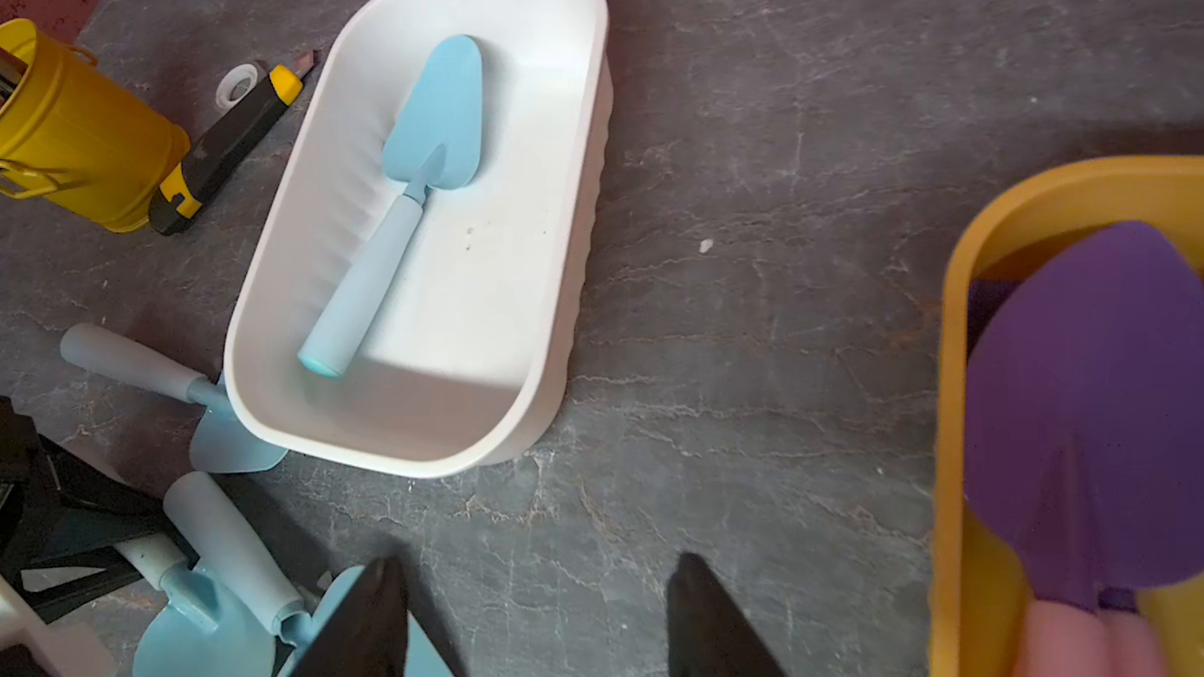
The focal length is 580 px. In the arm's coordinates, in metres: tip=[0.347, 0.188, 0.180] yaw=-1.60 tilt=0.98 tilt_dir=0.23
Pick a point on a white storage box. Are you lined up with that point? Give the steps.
White storage box: at (443, 402)
Going straight down, the gripper lands at: (679, 585)
Offset right in the image ≈ -0.110 m
Offset up in the image ≈ 0.077 m
Image right, in the arm's axes = (cos(yaw), sin(yaw)) = (cos(-1.60), sin(-1.60)) = (-0.029, -1.000)
Image up, in the arm's axes = (-sin(yaw), cos(yaw)) = (1.000, -0.029)
Move = offset right × image right + offset up × image up = -0.110 × (-0.029, -1.000) + 0.077 × (1.000, -0.029) = (0.080, 0.108) m
Target = tip + move = (0.347, 0.188) + (0.080, 0.108) = (0.427, 0.296) m
Length of the move = √(0.080² + 0.108²) = 0.134 m
Lined up (within 0.02 m)? 0.134 ≥ 0.02, so no
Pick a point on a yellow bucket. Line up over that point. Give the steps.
Yellow bucket: at (74, 145)
Going straight down, the gripper lands at: (679, 585)
Offset right in the image ≈ -0.352 m
Offset up in the image ≈ 0.233 m
Image right, in the arm's axes = (cos(yaw), sin(yaw)) = (cos(-1.60), sin(-1.60)) = (-0.029, -1.000)
Image up, in the arm's axes = (-sin(yaw), cos(yaw)) = (1.000, -0.029)
Move = offset right × image right + offset up × image up = -0.352 × (-0.029, -1.000) + 0.233 × (1.000, -0.029) = (0.243, 0.345) m
Target = tip + move = (0.347, 0.188) + (0.243, 0.345) = (0.590, 0.533) m
Length of the move = √(0.243² + 0.345²) = 0.422 m
Lined up to begin with (within 0.02 m)? 0.422 ≥ 0.02, so no
